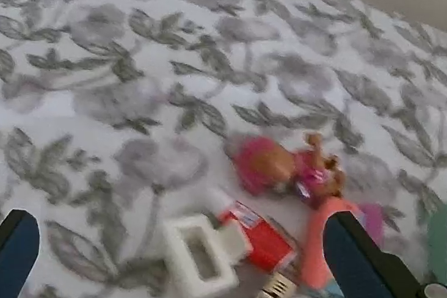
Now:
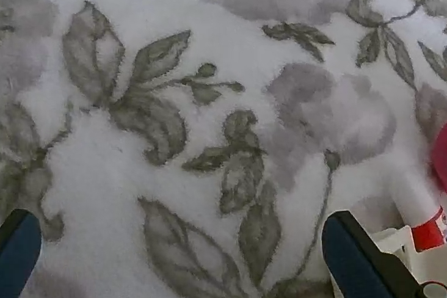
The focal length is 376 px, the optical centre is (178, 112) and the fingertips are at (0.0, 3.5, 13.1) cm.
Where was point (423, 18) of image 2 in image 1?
[232, 88]
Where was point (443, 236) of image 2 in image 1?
[239, 220]
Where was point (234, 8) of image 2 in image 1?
[94, 116]
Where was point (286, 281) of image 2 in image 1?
[132, 259]
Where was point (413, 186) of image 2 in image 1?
[215, 194]
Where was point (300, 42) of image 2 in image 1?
[135, 127]
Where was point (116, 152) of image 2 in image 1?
[34, 200]
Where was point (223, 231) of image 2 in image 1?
[91, 234]
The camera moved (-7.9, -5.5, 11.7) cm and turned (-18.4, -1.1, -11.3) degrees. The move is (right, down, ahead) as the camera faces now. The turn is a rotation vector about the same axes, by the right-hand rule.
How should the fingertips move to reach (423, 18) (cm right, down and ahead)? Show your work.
In image 1: (232, 88)
Lens distortion: too large to triangulate
Depth by eye ≈ 18.2 cm
Right of the camera ≈ 14.4 cm
Down from the camera ≈ -5.5 cm
Offset = (right, down, depth) − fingertips = (14.4, -5.5, 18.2) − (0.0, 3.5, 13.1) = (14.4, -9.0, 5.1) cm
Would closing now pinch that exact spot? no
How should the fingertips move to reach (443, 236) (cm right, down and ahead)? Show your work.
In image 1: (239, 220)
Lens distortion: too large to triangulate
Depth by eye ≈ 12.8 cm
Right of the camera ≈ 11.6 cm
Down from the camera ≈ 5.4 cm
Offset = (right, down, depth) − fingertips = (11.6, 5.4, 12.8) − (0.0, 3.5, 13.1) = (11.6, 1.9, -0.3) cm
Would closing now pinch that exact spot? no
